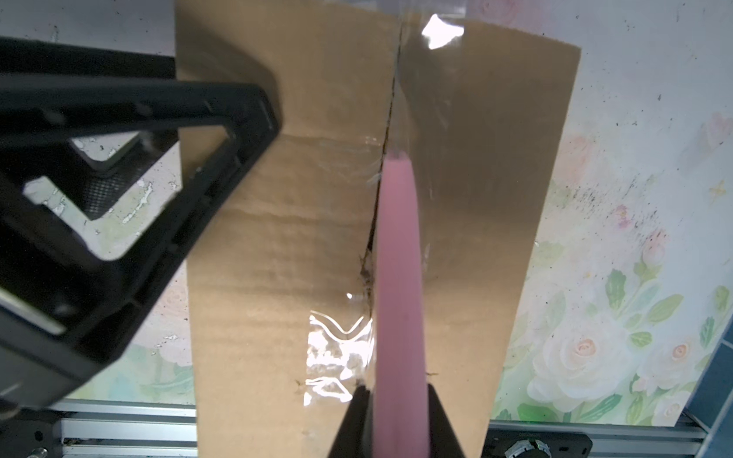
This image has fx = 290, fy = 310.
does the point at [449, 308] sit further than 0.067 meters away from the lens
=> Yes
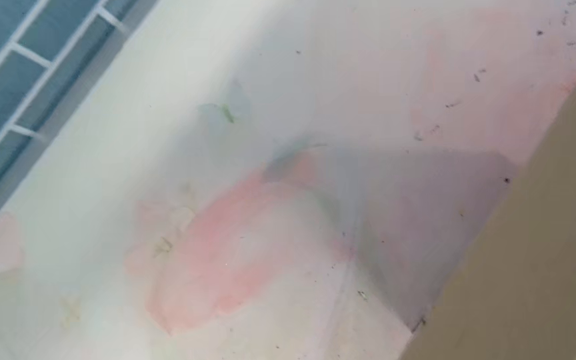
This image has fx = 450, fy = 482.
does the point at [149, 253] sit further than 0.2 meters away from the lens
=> Yes
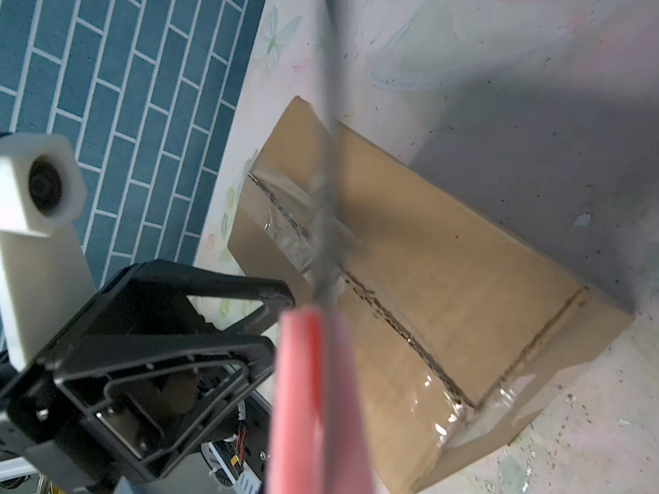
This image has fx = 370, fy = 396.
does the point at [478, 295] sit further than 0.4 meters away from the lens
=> No
